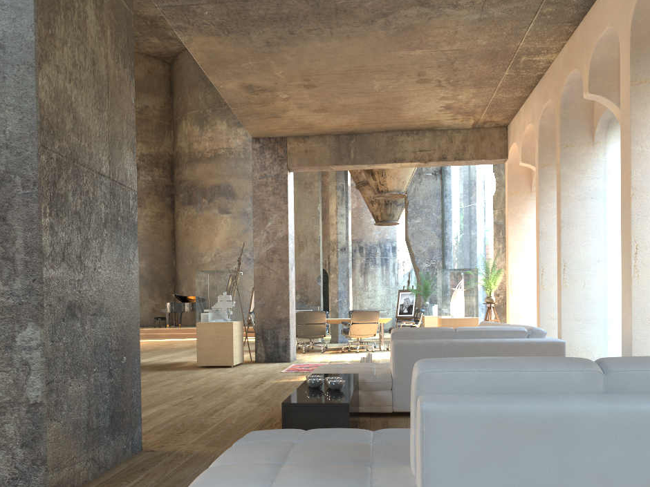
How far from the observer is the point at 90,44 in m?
3.38

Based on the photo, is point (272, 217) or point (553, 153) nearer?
point (553, 153)

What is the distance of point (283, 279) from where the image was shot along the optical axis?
10.4 meters

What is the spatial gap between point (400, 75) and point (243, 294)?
17106 mm

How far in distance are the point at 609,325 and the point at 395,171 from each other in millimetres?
17683

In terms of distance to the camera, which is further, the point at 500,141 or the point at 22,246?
the point at 500,141

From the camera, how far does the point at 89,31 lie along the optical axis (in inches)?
133

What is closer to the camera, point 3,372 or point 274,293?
point 3,372

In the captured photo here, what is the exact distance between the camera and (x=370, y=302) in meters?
23.5

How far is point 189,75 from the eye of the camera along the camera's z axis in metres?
25.5

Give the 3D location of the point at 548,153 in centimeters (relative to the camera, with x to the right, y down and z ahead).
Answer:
(296, -118, 836)

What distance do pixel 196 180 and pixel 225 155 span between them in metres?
1.57

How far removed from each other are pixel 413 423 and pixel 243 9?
5473 millimetres

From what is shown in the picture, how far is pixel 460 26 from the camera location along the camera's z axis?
6.79 meters

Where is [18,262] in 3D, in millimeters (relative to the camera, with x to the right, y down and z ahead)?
(-1384, 87, 2732)

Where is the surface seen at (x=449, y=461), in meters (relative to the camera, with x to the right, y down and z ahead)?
(0.33, 0.58, 1.56)

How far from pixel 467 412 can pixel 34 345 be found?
6.64 feet

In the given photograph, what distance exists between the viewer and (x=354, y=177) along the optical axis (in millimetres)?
19855

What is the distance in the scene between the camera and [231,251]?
24.3 m

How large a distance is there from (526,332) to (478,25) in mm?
3540

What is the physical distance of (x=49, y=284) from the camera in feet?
9.10

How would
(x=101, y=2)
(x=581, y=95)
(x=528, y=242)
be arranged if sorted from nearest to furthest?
(x=101, y=2)
(x=581, y=95)
(x=528, y=242)

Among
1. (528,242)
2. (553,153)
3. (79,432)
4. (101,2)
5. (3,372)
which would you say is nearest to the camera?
(3,372)
